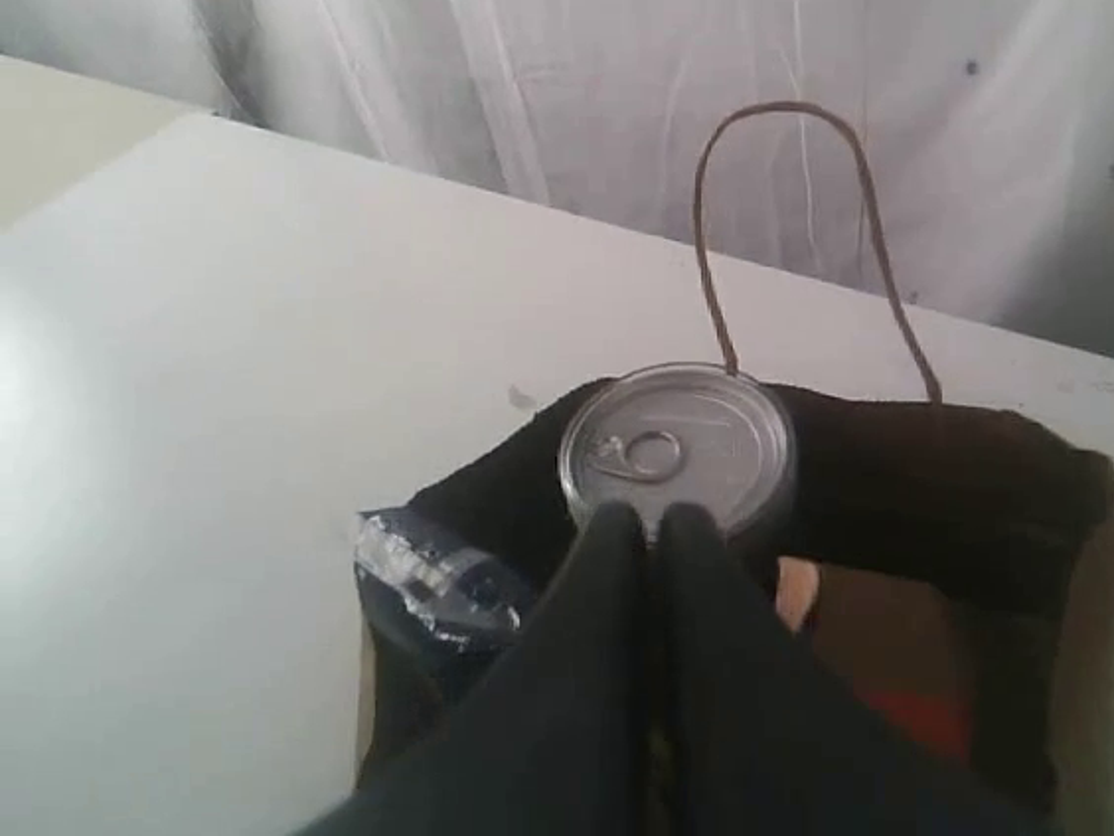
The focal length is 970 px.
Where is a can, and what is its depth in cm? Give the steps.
Location: (678, 445)
Opposite edges: (560, 445), (797, 451)
Span in the image = sqrt((797 - 560)^2 + (451 - 445)^2) = 237 px
Physical span: about 7.6 cm
Distance = focal length * physical span / span in the image = 970 * 7.6 / 237 = 31.1 cm
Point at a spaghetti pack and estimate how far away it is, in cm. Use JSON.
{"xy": [427, 572], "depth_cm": 29.3}
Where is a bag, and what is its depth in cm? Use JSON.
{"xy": [1087, 639], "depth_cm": 26.4}
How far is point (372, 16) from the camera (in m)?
1.09
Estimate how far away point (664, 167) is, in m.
0.95
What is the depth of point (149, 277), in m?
0.92
